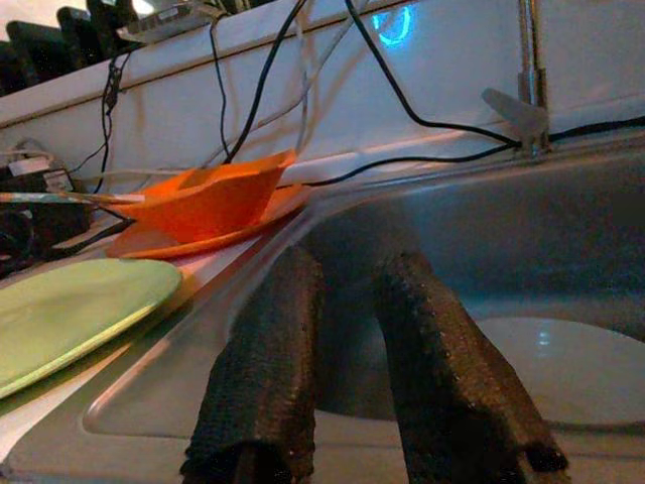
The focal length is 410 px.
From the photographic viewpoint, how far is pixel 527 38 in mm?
410

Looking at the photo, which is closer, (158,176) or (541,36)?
(541,36)

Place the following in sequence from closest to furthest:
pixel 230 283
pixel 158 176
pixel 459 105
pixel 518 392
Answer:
pixel 518 392 → pixel 230 283 → pixel 459 105 → pixel 158 176

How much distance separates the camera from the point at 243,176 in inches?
13.99

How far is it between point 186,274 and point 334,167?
28.6 cm

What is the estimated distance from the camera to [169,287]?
0.254 meters

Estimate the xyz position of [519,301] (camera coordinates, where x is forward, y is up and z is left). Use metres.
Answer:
(0.433, -0.068, -0.213)

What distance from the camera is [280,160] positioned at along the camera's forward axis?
0.449 meters

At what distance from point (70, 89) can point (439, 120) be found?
0.549 m

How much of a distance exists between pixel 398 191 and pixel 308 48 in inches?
8.64

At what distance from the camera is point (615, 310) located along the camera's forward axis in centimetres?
40.0

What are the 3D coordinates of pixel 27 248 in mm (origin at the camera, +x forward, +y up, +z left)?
(547, -13, 396)

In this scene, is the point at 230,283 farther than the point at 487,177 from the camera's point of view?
No

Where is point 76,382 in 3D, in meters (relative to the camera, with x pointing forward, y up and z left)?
(0.191, -0.068, 0.116)

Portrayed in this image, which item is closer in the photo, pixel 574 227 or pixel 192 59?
pixel 574 227

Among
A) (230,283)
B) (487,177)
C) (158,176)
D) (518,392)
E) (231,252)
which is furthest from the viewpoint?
(158,176)

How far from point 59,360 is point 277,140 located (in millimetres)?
425

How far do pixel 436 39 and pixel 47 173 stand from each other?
1.975 feet

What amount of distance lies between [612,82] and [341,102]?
0.307 metres

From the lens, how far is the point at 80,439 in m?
0.145

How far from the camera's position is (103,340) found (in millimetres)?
207

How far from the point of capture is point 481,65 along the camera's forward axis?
0.467 m

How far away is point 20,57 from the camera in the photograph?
670mm
